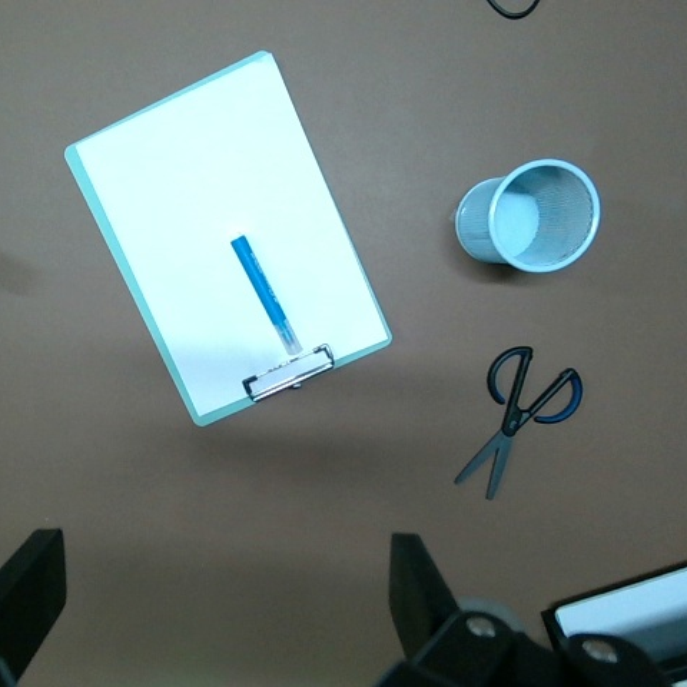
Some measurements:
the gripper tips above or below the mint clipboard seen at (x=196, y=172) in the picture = Below
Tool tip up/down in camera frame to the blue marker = Up
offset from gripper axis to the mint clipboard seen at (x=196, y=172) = Left: 56 mm; up: 184 mm
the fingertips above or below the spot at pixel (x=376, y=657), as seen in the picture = Above
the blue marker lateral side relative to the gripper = Right
